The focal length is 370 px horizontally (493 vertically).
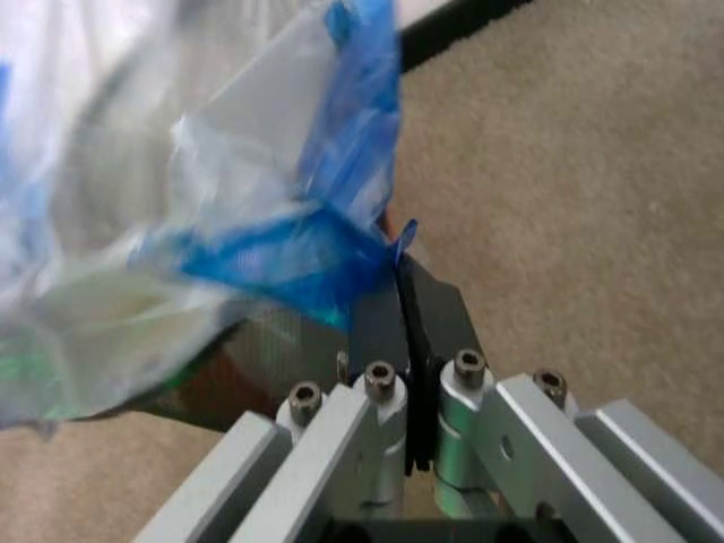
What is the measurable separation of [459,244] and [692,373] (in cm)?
22.5

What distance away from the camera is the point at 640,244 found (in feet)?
1.19

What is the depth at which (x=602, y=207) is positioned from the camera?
389 mm

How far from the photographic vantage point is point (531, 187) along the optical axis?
0.43 m

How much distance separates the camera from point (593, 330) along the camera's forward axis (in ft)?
1.14

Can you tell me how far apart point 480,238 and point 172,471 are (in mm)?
444

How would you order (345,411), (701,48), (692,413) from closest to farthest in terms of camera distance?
(345,411)
(692,413)
(701,48)

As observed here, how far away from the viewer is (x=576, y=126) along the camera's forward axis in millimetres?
435

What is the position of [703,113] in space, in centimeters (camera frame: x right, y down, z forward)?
(36.8, -12.6, 38.7)

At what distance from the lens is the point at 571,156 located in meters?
0.42

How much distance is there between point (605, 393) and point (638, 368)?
3.4 centimetres

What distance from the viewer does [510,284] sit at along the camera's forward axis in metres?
0.39

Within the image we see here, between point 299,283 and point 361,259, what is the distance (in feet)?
0.07

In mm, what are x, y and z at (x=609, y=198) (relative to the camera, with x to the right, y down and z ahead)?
(270, -59, 390)

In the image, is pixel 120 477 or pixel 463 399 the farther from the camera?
pixel 120 477

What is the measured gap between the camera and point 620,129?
41.4 centimetres

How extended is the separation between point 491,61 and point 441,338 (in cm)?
50.0

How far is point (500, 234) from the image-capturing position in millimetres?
420

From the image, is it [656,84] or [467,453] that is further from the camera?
[656,84]

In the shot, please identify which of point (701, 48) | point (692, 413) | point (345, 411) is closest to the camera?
point (345, 411)

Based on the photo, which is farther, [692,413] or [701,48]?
[701,48]

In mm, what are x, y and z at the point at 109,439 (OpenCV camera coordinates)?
(-363, 183, 529)

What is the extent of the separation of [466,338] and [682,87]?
0.48 meters
